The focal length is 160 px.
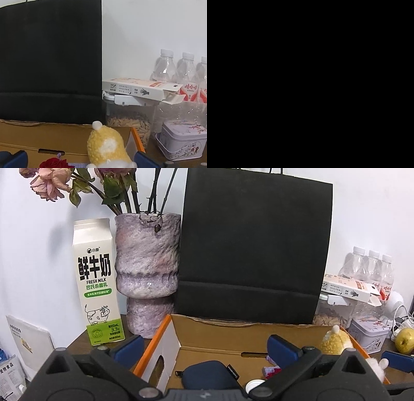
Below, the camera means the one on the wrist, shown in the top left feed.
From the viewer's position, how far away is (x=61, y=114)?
306 mm

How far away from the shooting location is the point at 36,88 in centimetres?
30.4

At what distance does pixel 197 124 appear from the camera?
1.094ft

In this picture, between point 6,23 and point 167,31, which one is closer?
point 6,23

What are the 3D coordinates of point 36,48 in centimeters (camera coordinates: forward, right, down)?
(29.2, -12.6, -7.2)

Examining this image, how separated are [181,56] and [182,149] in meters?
0.236

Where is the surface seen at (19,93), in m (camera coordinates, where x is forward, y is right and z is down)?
(0.305, -0.172, 0.015)

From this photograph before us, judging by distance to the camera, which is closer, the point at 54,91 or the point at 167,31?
the point at 54,91

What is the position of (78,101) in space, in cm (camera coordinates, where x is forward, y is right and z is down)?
(30.1, -4.6, 3.3)

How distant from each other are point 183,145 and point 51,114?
10.94 inches

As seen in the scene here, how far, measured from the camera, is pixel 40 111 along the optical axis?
1.008ft

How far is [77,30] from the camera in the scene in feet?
0.917

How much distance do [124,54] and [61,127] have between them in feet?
0.760

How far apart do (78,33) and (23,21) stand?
0.119 metres

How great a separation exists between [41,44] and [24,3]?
107mm

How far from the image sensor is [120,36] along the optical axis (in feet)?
1.296

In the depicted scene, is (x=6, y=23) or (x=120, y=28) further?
(x=120, y=28)

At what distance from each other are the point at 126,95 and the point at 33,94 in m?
0.184

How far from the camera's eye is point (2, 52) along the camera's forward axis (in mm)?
295

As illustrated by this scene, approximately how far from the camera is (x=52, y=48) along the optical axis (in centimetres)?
29.0

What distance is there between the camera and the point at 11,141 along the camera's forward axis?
1.000 feet
